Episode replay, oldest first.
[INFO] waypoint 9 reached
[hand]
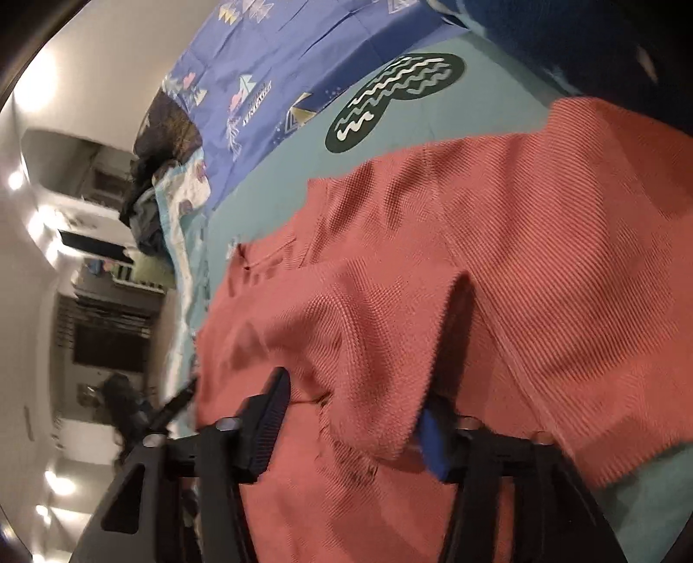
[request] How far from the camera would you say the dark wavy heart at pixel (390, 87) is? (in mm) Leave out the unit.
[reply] 170
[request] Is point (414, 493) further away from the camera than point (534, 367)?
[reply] yep
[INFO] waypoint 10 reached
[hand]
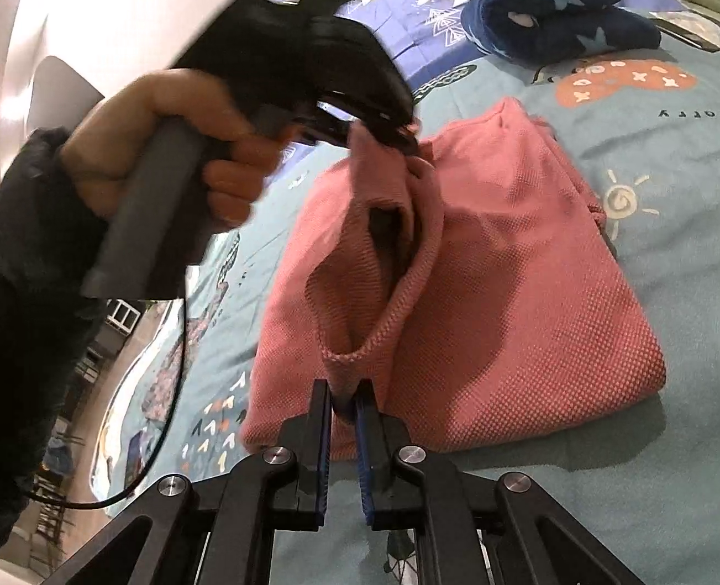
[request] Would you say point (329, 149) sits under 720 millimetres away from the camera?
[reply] yep
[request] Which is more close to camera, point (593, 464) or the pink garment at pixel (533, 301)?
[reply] point (593, 464)
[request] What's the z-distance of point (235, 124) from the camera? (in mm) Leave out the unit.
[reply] 120
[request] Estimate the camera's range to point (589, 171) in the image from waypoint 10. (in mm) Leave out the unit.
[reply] 155
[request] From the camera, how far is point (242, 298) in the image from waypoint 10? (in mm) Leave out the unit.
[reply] 364
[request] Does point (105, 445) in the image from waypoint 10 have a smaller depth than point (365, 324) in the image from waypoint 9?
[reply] nope
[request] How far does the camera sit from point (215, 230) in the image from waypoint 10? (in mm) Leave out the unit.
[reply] 141
